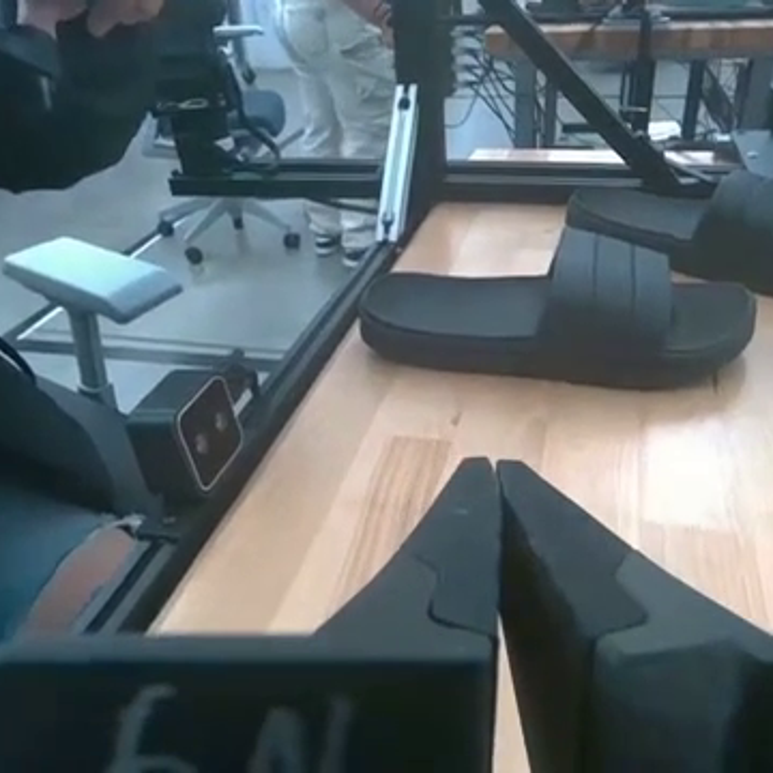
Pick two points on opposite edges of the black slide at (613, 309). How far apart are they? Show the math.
Physical span ≈ 23.3 cm
Edges: (372, 285), (752, 324)
Span in the image = √((752 − 372)² + (324 − 285)²) = 382 px
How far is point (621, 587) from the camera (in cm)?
6.6
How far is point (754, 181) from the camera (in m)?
0.490
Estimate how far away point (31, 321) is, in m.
2.325
